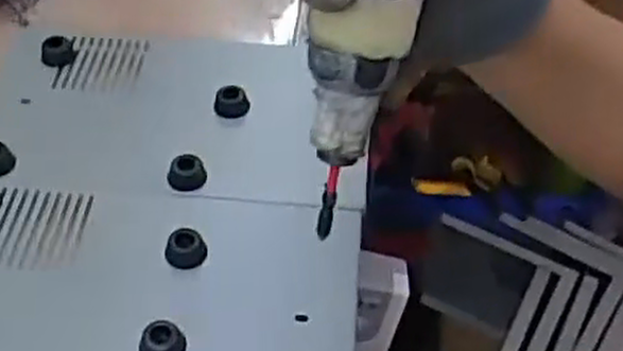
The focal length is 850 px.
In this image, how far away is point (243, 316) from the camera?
47.5 cm

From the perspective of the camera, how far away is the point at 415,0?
1.047 ft

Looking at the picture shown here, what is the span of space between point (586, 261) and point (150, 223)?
1.850 ft

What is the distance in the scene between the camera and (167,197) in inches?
20.78

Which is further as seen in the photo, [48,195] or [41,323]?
[48,195]

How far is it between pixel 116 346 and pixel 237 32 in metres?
0.332

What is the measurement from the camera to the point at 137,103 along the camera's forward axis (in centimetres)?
58.8

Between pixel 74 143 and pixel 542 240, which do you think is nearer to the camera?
pixel 74 143

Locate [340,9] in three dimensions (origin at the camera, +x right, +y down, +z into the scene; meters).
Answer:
(0.010, -0.061, 0.312)

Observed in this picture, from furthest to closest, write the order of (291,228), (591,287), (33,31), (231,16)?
(591,287), (231,16), (33,31), (291,228)

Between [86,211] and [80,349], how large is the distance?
9.7cm

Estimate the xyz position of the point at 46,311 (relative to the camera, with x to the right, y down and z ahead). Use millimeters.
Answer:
(-149, 76, 472)

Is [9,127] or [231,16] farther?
[231,16]

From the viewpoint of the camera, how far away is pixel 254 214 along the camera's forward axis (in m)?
0.521

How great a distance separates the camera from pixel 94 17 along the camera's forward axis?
2.243 ft

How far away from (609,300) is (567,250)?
0.217 feet

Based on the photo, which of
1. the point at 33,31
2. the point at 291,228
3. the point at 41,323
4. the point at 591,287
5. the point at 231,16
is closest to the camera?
the point at 41,323

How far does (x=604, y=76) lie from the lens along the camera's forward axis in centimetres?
41.4

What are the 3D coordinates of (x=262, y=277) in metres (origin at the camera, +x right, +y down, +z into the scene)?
(-0.028, 0.059, 0.490)

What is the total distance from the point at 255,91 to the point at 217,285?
0.158 metres

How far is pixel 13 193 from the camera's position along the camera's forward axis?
52.0cm

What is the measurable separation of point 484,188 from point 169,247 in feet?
1.933

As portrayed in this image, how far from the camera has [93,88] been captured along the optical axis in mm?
601
